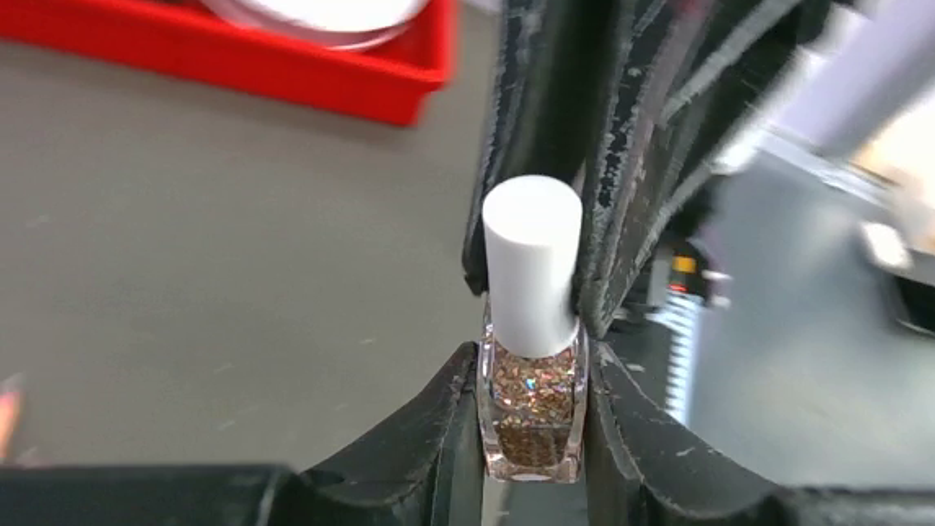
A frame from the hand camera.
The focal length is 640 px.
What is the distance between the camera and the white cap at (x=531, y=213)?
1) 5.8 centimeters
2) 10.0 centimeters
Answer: 2
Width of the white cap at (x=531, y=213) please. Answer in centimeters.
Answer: 1.4 centimeters
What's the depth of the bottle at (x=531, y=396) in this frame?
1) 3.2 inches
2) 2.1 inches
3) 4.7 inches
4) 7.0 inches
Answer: 3
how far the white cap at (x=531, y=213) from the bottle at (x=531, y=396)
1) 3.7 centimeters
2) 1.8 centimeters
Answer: 1
